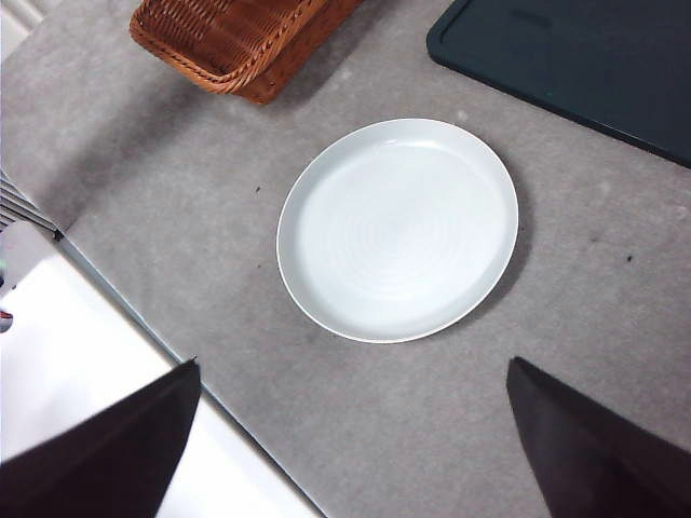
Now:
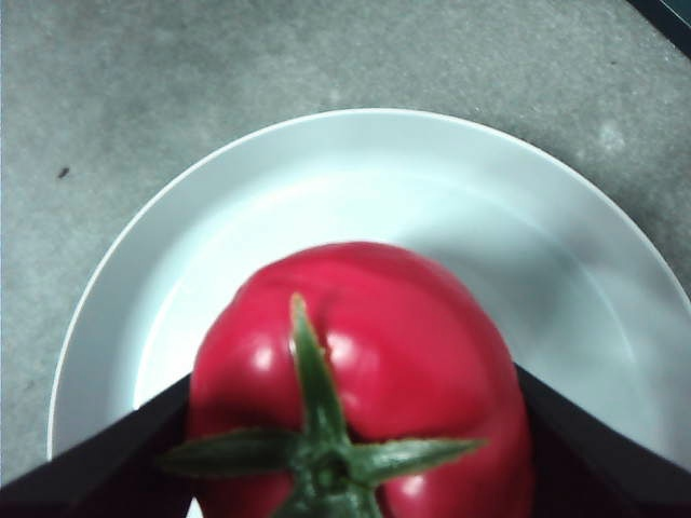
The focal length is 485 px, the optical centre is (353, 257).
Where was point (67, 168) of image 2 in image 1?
[259, 187]
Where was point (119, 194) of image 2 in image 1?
[282, 189]
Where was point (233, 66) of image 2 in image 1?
[319, 133]
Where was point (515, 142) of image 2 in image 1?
[423, 121]
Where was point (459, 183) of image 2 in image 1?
[410, 142]
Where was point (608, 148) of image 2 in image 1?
[462, 119]
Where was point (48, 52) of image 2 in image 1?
[242, 150]
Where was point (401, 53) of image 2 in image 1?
[381, 111]
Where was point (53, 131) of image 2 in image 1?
[250, 176]
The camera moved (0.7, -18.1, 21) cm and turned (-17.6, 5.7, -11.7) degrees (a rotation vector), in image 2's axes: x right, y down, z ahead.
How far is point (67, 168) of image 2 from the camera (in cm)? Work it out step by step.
Match in image 1: (259, 187)
Lens distortion: small
Without the rotation = (259, 187) rotated by (17.6, -5.7, 11.7) degrees = (230, -7)
Parallax in y = -7 - 168 = -175 px
Pixels from centre = -7 - 257 = -264 px
Depth = (focal length * move down - pixels from centre * move ahead) / parallax = (485 * (-18.1) - (-264) * 21) / (-175) = (-8778.5 - (-5544)) / (-175) = -3234.5 / (-175) = 18.5 cm
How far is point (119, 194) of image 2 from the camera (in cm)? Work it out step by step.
Match in image 1: (282, 189)
Lens distortion: small
Without the rotation = (282, 189) rotated by (17.6, -5.7, 11.7) degrees = (256, 2)
Parallax in y = 2 - 194 = -192 px
Pixels from centre = 2 - 257 = -255 px
Depth = (focal length * move down - pixels from centre * move ahead) / parallax = (485 * (-18.1) - (-255) * 21) / (-192) = (-8778.5 - (-5355)) / (-192) = -3423.5 / (-192) = 17.8 cm
